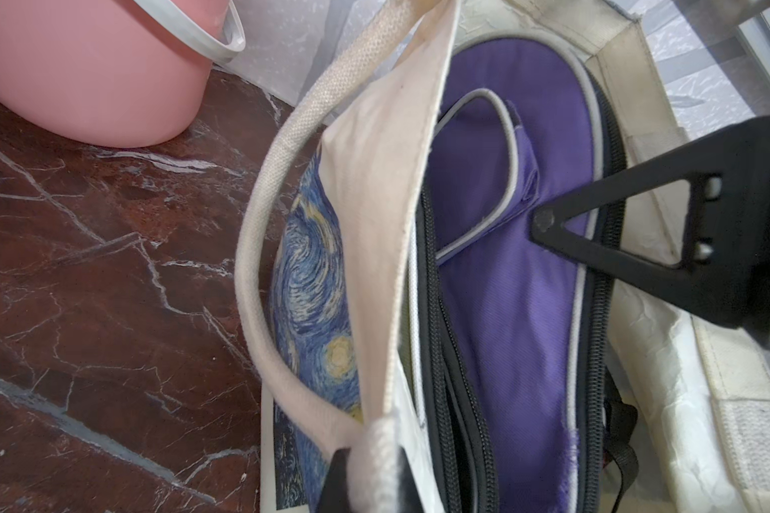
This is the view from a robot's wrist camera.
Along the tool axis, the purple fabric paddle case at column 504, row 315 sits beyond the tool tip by 3.2in.
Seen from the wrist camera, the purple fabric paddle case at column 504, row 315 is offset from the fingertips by 2.7in right.
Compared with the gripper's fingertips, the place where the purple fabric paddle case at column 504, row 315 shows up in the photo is higher.
